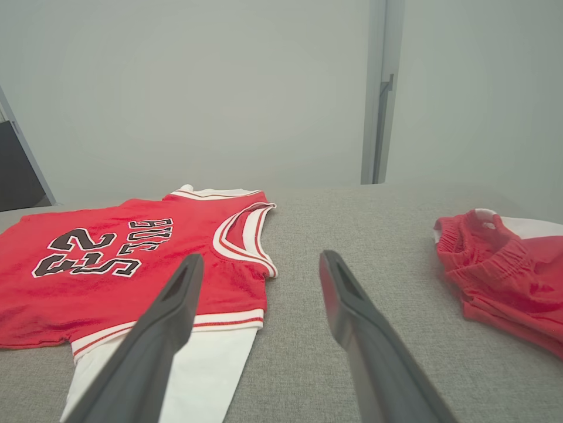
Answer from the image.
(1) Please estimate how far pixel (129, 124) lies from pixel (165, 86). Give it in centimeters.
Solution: Roughly 14.3cm in a straight line.
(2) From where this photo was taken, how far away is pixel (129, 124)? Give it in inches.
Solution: I'd say 28.1in.
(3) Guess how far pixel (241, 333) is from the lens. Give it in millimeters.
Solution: 229mm or so.
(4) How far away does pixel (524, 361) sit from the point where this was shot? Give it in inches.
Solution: Maybe 8.3in.
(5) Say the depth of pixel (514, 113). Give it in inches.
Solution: Somewhere near 26.9in.
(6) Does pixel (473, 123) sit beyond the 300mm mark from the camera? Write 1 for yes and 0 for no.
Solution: 1
